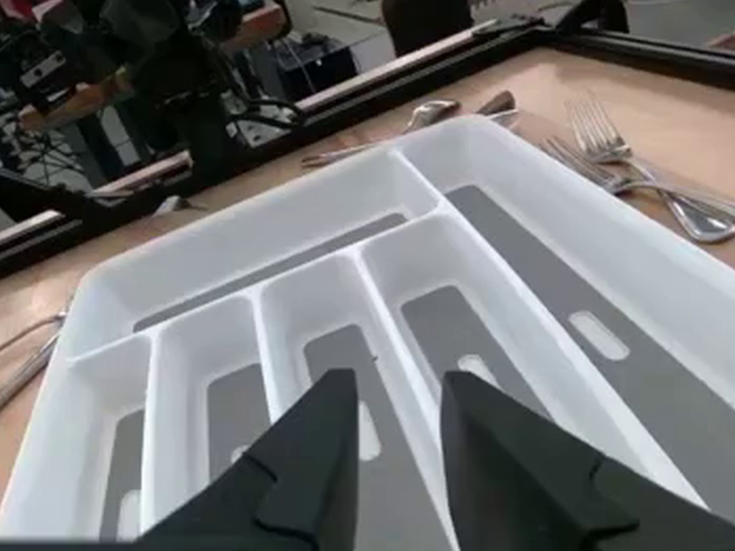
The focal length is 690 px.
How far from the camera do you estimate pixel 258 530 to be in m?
0.06

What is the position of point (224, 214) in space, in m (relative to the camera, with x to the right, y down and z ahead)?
(-0.103, -0.044, 0.491)

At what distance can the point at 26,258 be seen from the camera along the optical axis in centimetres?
72.2

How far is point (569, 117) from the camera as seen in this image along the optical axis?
55.4 centimetres

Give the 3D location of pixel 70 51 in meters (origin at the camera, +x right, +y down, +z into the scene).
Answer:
(-0.218, -0.164, 0.496)

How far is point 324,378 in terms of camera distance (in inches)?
4.03

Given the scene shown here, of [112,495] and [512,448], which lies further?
[112,495]

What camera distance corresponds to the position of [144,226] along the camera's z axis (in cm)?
68.2

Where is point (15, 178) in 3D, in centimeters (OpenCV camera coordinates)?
(-36.2, -10.0, 68.9)

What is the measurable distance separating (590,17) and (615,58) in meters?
0.10

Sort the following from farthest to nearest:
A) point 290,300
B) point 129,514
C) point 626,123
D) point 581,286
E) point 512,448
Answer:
point 626,123 → point 290,300 → point 581,286 → point 129,514 → point 512,448

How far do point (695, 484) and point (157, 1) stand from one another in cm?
45.7

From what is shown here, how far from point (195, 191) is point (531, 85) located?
0.35 metres

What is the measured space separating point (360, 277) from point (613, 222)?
130 millimetres

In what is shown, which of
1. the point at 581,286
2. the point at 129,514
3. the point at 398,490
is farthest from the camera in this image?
the point at 581,286

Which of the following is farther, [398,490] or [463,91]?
[463,91]

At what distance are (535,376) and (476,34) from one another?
61.3cm

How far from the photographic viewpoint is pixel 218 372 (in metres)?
0.39

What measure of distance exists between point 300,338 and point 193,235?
0.15 meters

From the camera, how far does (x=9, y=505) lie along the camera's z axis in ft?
0.93

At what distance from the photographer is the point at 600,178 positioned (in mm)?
444

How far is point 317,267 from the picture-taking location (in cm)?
39.0

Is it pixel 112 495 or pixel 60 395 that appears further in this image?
pixel 60 395
